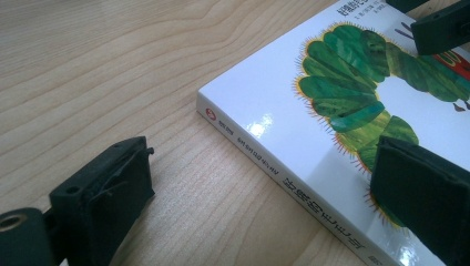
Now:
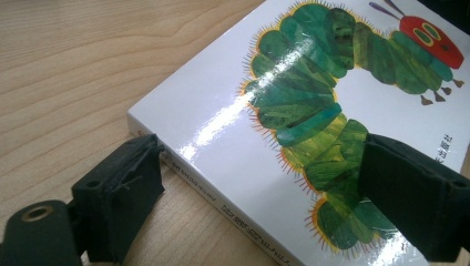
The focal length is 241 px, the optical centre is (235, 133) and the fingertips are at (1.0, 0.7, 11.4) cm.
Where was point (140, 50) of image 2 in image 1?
[176, 33]
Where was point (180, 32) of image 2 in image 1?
[209, 13]
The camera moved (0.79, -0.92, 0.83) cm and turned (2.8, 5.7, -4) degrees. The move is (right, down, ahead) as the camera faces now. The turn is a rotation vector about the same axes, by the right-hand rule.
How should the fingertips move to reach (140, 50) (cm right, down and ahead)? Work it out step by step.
In image 1: (176, 33)
Lens distortion: small
Without the rotation = (176, 33) rotated by (-2.8, -5.7, 4) degrees = (158, 39)
Shift in x = 158 - 140 = 18 px
Pixels from centre = 158 - 235 = -77 px
Depth = (focal length * move right - pixels from centre * move ahead) / shift = (241 * 0.79 - (-77) * 0.83) / 18 = (190.39 - (-63.91)) / 18 = 254.3 / 18 = 14.1 cm
Right of the camera = (x - centre x) * depth / focal length = (140 - 235) * 14.1 / 241 = -5.6 cm
Down from the camera = (y - centre y) * depth / focal length = (50 - 133) * 14.1 / 241 = -4.9 cm
Offset = (right, down, depth) - fingertips = (-5.6, -4.9, 14.1) - (1.0, 0.7, 11.4) = (-6.6, -5.6, 2.7) cm
Between the fingers? no
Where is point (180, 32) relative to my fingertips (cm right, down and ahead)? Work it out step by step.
In image 1: (209, 13)
Lens distortion: small, but the parallax is too slight for a reliable depth
Depth by eye: about 15.9 cm
Right of the camera = (x - centre x) * depth / focal length = (180 - 235) * 15.9 / 241 = -3.6 cm
Down from the camera = (y - centre y) * depth / focal length = (32 - 133) * 15.9 / 241 = -6.7 cm
Offset = (right, down, depth) - fingertips = (-3.6, -6.7, 15.9) - (1.0, 0.7, 11.4) = (-4.6, -7.4, 4.5) cm
Between the fingers? no
